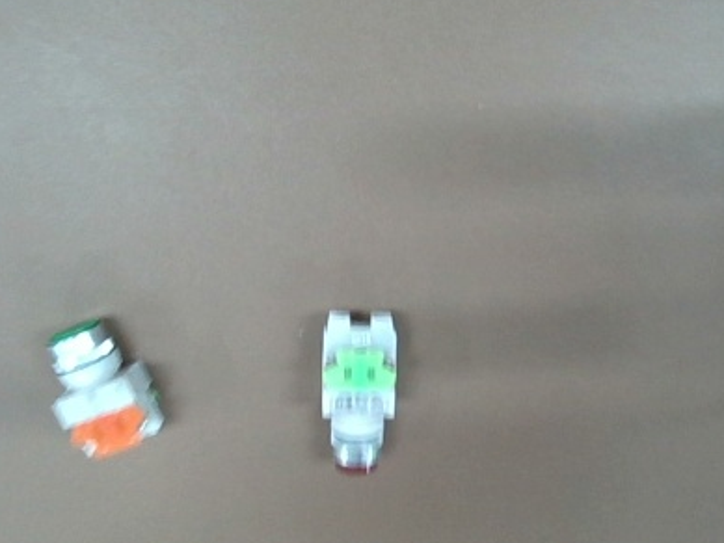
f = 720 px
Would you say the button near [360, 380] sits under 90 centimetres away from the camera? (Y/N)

Y

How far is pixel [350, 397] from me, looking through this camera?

About 36.5 centimetres

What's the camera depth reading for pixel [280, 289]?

About 38.2 centimetres

